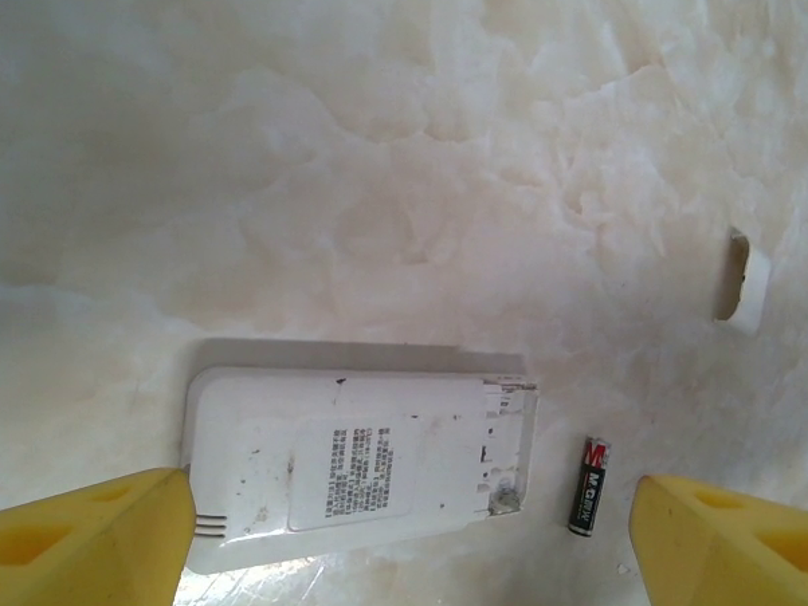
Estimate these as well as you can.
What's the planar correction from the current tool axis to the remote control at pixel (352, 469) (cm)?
left: 1.8 cm; down: 3.9 cm
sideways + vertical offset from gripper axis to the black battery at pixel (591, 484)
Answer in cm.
right: 8.0 cm; down: 10.3 cm
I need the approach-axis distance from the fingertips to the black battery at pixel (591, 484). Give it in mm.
107 mm
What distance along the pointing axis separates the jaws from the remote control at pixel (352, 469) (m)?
0.048 m
